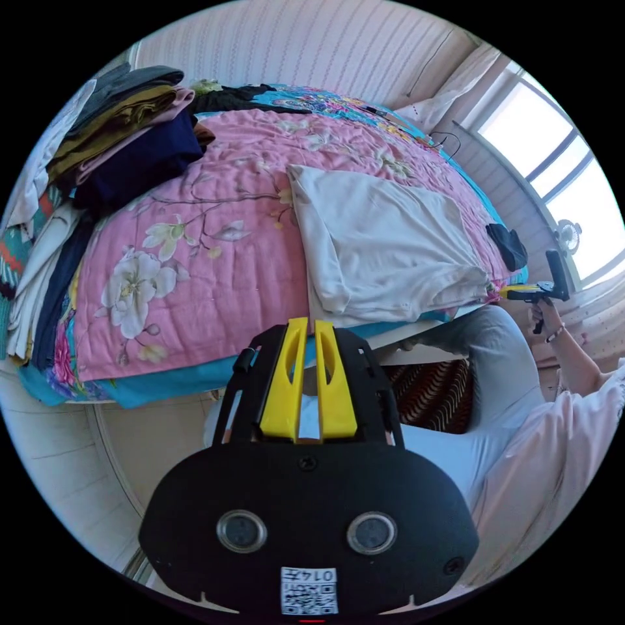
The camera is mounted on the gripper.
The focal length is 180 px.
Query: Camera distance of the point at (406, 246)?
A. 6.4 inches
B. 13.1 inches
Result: B
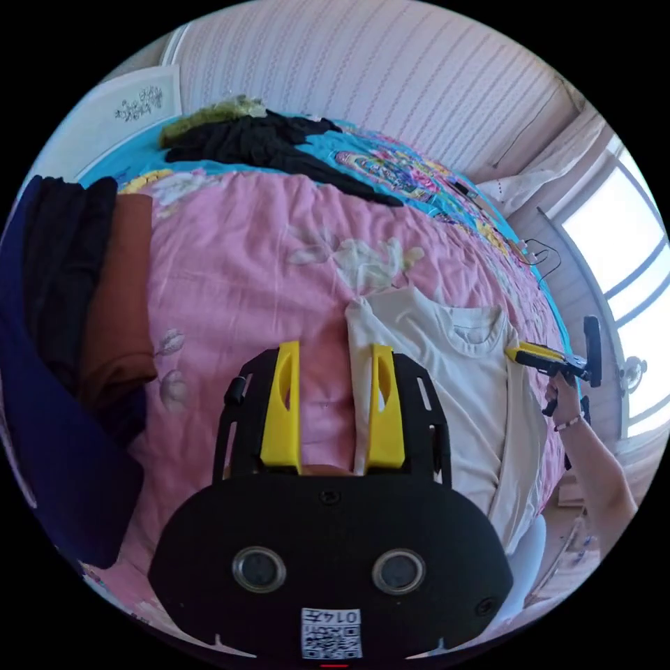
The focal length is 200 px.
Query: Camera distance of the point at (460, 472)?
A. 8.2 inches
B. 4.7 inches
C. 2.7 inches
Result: A
